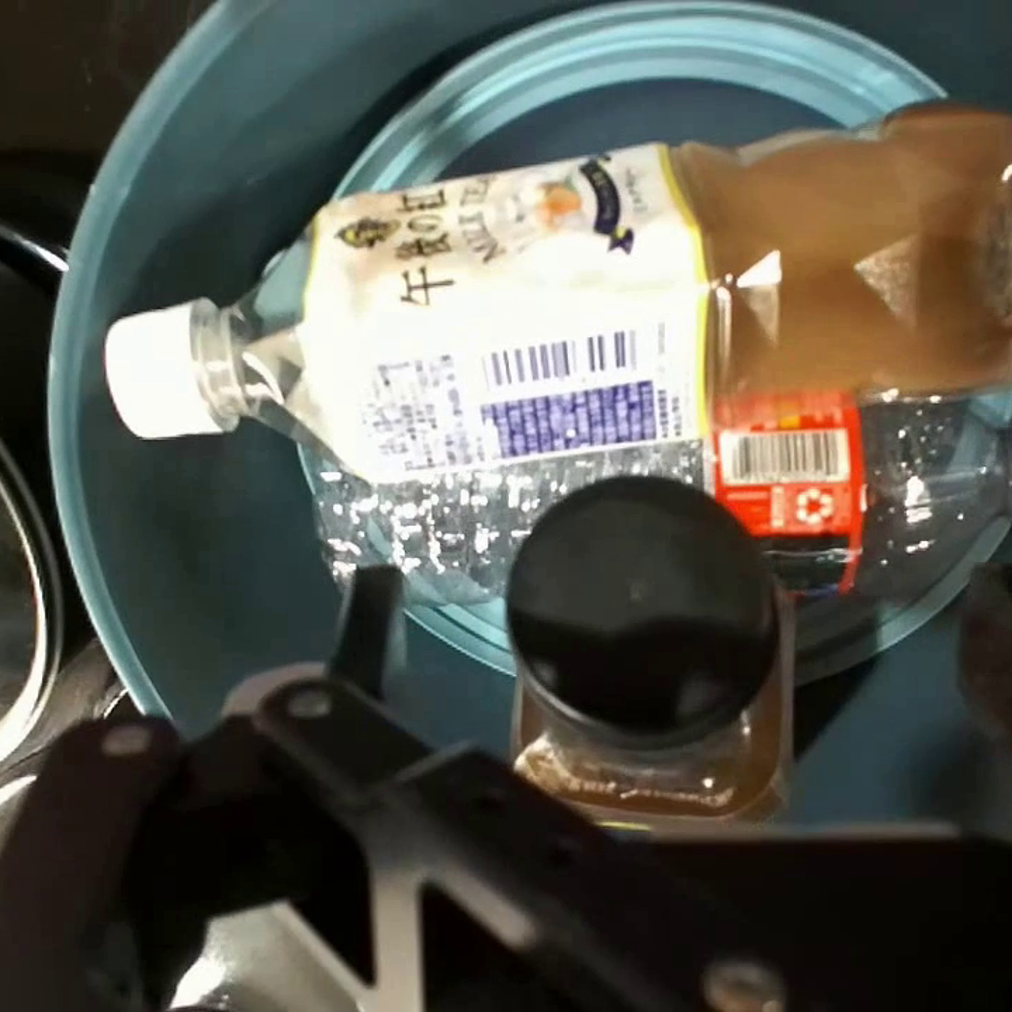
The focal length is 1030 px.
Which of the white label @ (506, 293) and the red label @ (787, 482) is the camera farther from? The red label.
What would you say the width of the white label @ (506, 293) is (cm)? 8.9 centimeters.
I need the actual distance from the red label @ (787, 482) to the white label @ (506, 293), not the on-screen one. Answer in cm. 9.0 centimeters.
